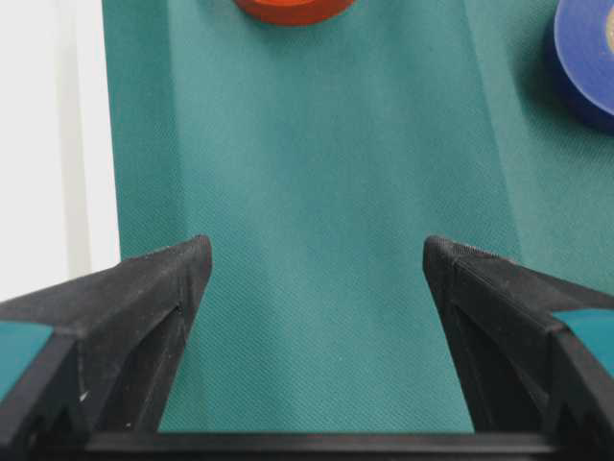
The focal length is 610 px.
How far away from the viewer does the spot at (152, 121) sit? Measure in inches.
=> 10.3 in
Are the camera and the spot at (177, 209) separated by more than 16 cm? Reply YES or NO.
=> YES
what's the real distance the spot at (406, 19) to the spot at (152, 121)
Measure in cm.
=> 11.6 cm
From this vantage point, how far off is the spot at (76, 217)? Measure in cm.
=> 25.8 cm
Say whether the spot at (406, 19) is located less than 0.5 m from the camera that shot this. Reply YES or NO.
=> YES
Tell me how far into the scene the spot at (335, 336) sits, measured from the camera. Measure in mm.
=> 236 mm
